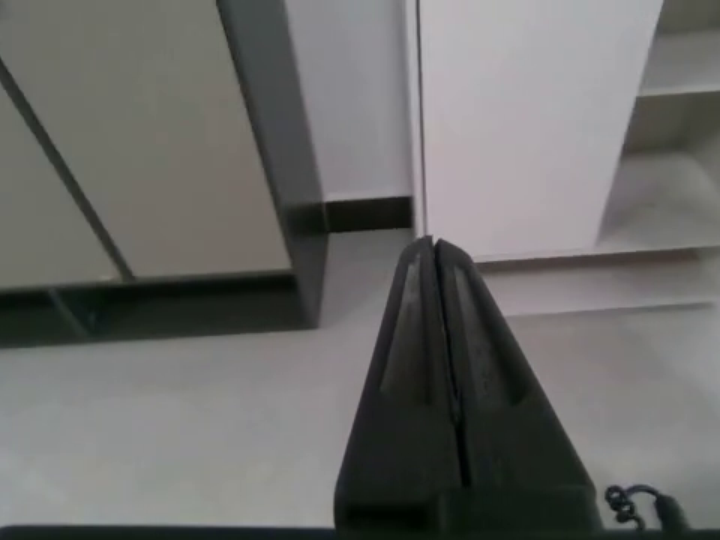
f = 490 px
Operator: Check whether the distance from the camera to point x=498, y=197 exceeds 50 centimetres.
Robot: yep
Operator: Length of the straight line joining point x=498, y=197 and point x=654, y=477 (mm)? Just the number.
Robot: 384
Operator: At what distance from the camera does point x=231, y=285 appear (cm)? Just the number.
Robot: 80.9
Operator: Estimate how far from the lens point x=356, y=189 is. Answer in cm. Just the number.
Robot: 89.1
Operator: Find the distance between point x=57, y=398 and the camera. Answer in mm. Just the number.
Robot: 740
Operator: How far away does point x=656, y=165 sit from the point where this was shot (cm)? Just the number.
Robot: 73.5
